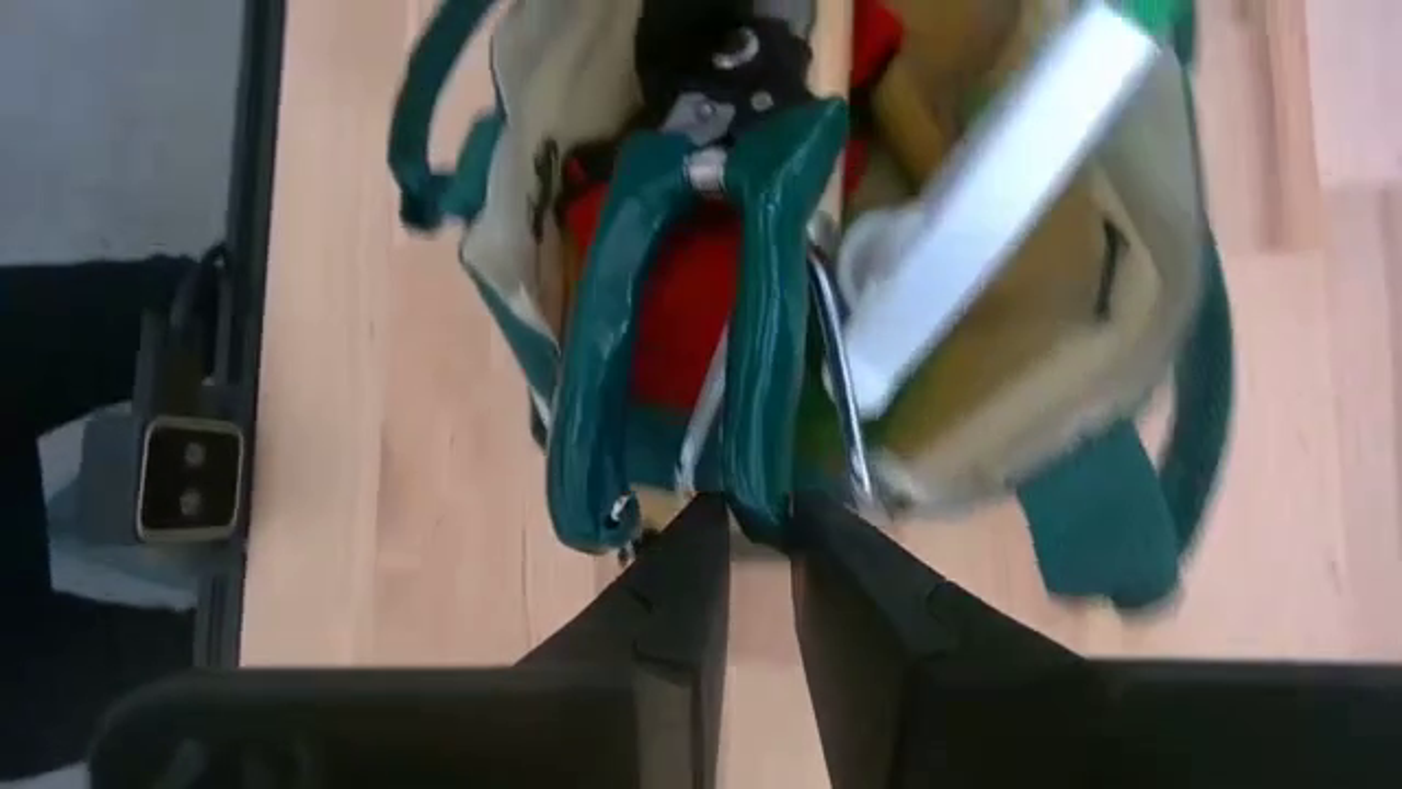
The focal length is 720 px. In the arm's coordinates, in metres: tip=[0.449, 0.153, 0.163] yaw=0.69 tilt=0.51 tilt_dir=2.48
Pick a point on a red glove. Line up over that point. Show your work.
Red glove: at (697, 310)
Where the gripper would land: (764, 520)
Gap right in the image ≈ -0.013 m
Gap up in the image ≈ 0.036 m
Image right, in the arm's axes = (cos(yaw), sin(yaw)) = (cos(0.69), sin(0.69)) = (0.771, 0.637)
Image up, in the arm's axes = (-sin(yaw), cos(yaw)) = (-0.637, 0.771)
Move = gap right × image right + gap up × image up = -0.013 × (0.771, 0.637) + 0.036 × (-0.637, 0.771) = (-0.033, 0.019) m
Goal = tip + move = (0.449, 0.153) + (-0.033, 0.019) = (0.416, 0.172) m
Distance to move = √((-0.033)² + 0.019²) = 0.038 m
Lined up already (within 0.02 m)? 0.038 ≥ 0.02, so no
